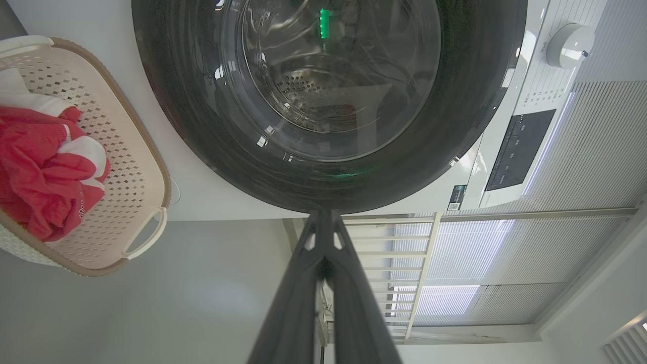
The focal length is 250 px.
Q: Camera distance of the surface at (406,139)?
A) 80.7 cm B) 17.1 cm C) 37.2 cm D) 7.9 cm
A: C)
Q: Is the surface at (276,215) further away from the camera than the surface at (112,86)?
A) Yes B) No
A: A)
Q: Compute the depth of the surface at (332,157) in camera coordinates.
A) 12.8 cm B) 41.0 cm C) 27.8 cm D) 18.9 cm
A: B)
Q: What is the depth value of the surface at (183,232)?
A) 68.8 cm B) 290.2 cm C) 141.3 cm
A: A)
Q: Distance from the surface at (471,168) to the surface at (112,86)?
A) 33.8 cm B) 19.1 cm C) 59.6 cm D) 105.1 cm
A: C)
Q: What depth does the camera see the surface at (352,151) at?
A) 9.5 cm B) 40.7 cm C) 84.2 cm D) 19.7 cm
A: B)
